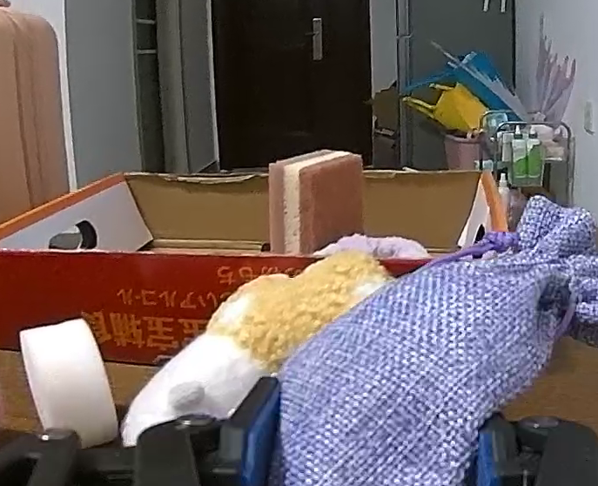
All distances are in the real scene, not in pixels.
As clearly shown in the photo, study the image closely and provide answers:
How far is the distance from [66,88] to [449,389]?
9.530 ft

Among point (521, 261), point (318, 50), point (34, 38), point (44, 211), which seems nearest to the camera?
point (521, 261)

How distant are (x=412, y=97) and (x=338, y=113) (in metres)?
2.068

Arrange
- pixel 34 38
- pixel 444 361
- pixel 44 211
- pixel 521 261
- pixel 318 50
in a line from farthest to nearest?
pixel 318 50 > pixel 34 38 > pixel 44 211 > pixel 521 261 > pixel 444 361

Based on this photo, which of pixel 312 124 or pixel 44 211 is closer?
pixel 44 211

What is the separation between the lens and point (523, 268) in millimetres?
136

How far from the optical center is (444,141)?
2837mm

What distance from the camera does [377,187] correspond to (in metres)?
0.532

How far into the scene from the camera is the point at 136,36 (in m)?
3.638

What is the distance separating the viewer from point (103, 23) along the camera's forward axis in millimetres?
3033

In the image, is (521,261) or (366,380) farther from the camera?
(521,261)

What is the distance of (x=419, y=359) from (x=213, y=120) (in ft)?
16.404

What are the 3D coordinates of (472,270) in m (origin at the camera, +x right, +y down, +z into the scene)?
(0.037, 0.006, 0.136)

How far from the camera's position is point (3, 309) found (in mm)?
382

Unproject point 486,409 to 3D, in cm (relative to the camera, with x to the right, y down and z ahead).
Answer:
(3.4, 3.0, 11.2)

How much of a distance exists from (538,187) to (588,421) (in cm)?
183.5

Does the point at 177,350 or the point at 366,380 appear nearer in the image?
the point at 366,380

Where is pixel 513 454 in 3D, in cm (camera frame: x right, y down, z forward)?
(3.3, 3.4, 9.5)

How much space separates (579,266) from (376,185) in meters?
0.394

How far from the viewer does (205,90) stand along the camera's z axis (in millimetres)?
4754

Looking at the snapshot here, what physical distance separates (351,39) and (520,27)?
2.118 metres

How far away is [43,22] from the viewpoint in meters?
0.589

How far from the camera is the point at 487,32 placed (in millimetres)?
2854
